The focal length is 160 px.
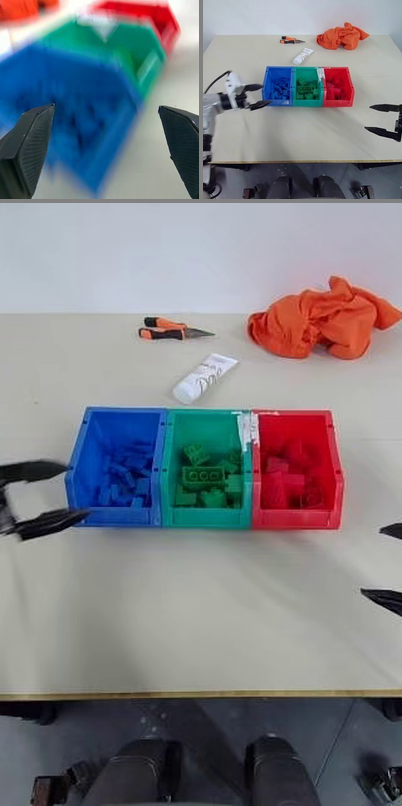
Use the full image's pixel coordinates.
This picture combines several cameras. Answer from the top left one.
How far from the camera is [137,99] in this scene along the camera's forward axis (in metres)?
0.187

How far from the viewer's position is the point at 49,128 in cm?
9.2

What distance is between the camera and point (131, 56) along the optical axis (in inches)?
11.36

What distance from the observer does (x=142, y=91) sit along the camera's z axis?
19.9 cm

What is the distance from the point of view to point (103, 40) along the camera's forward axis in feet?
0.988

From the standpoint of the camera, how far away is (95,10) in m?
0.341

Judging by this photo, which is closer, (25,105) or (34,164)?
(34,164)

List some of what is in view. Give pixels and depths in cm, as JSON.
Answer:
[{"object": "blue bin", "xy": [87, 124], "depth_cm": 19.3}]

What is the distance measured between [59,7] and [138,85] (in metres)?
0.573

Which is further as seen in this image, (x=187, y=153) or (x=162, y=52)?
(x=162, y=52)

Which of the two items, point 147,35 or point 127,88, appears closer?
point 127,88

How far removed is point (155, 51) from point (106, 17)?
102 mm

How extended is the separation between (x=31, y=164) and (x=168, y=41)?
12.06 inches

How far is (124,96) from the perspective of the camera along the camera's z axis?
18.6 centimetres

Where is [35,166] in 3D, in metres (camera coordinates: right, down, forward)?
(-0.028, 0.029, 0.070)

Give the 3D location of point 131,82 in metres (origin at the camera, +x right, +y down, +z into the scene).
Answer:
(0.036, -0.020, 0.186)

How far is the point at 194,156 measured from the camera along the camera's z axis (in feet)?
0.224

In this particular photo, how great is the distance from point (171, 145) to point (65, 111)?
151 millimetres
